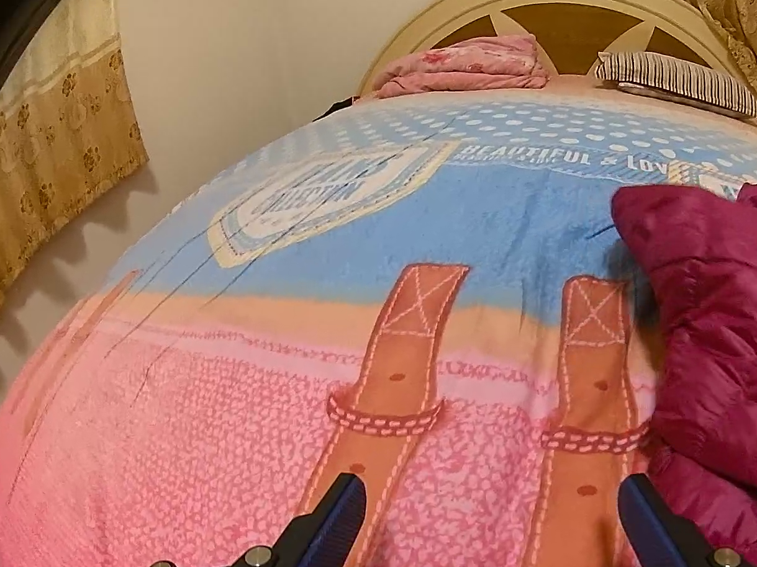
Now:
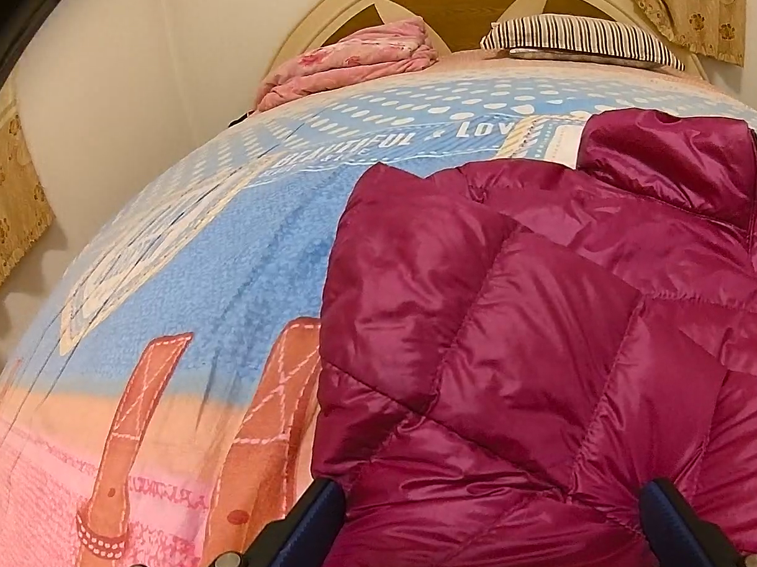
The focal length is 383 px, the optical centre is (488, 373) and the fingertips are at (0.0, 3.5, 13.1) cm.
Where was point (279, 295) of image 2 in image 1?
[553, 255]
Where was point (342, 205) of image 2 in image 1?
[573, 202]
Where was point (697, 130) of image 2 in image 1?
out of view
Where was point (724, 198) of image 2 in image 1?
out of view
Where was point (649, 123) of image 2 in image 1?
out of view
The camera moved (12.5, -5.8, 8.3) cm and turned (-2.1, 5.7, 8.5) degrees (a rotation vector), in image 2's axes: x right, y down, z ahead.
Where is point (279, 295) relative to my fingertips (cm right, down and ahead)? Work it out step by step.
In image 1: (553, 255)
Lens distortion: too large to triangulate
Depth by eye ~ 18.5 cm
Right of the camera ~ -11.5 cm
Down from the camera ~ -4.3 cm
From the fingertips = (right, down, depth) - fingertips = (-11.5, -4.3, 18.5) - (0.0, 3.5, 13.1) = (-11.5, -7.8, 5.4) cm
Would the fingertips close on that exact spot? no
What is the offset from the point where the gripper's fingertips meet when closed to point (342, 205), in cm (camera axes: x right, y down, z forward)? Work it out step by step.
In image 1: (573, 202)
Lens distortion: too large to triangulate
Depth by eye ~ 24.1 cm
Right of the camera ~ -10.5 cm
Down from the camera ~ -12.0 cm
From the fingertips = (right, down, depth) - fingertips = (-10.5, -12.0, 24.1) - (0.0, 3.5, 13.1) = (-10.5, -15.5, 11.0) cm
Would the fingertips close on that exact spot? no
